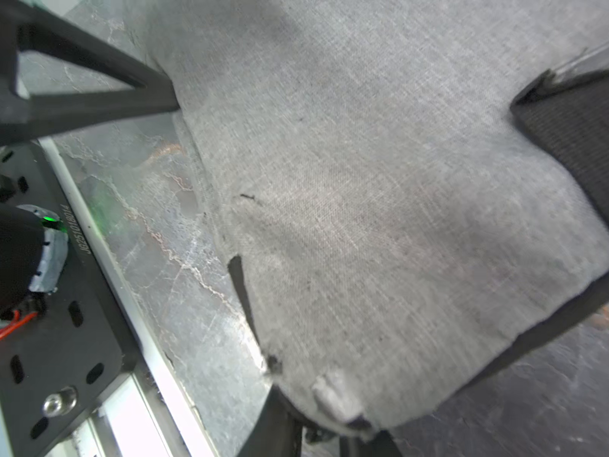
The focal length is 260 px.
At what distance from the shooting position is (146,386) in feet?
0.40

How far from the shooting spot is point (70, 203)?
0.496 ft

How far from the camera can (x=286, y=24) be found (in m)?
0.13

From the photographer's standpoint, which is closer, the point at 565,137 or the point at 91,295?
the point at 565,137

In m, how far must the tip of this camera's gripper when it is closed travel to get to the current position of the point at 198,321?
0.07

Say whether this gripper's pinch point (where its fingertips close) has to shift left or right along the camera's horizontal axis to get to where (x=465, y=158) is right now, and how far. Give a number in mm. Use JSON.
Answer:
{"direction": "right", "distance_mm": 52}

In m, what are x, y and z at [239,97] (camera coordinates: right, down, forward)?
(-0.032, -0.063, 0.133)

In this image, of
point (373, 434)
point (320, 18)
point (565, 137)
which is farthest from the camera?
point (320, 18)

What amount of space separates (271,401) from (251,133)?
103 millimetres

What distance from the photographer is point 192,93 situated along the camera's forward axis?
14.2 centimetres

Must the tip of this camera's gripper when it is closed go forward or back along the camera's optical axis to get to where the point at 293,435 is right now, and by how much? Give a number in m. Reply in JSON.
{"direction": "back", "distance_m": 0.033}

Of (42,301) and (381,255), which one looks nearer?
(381,255)

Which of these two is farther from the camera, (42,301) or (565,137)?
(42,301)

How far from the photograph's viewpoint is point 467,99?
9.8 cm

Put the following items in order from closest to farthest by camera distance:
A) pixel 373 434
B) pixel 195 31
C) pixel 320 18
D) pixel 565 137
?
pixel 373 434
pixel 565 137
pixel 320 18
pixel 195 31

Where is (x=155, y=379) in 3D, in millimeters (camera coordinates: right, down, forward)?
(-66, 63, 121)

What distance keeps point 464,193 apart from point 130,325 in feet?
0.51

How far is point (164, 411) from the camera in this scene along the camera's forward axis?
117mm

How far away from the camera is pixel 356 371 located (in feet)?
0.25

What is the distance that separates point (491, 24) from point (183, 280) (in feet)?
0.58

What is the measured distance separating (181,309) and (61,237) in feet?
0.26

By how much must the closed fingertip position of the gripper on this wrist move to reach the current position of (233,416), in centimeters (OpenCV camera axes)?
(-3.8, 2.5, 1.7)

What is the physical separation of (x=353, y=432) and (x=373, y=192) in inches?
2.77

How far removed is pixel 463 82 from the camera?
0.330 ft

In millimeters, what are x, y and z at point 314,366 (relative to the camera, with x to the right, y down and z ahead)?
(3, 38, 76)

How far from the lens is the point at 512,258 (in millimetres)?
82
